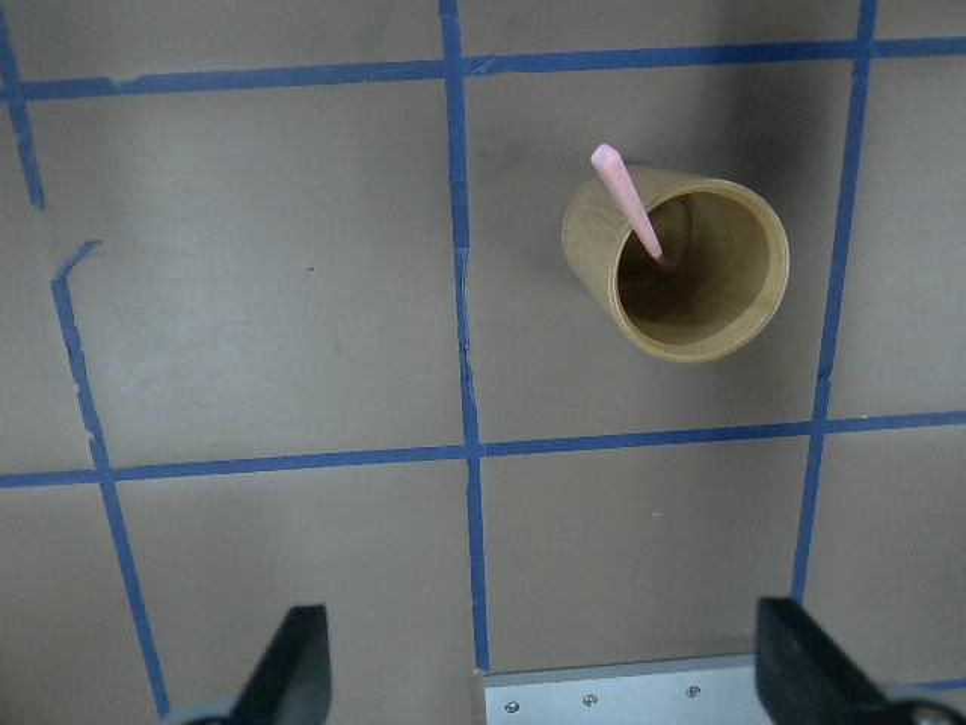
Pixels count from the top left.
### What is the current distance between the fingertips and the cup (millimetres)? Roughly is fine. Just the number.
241

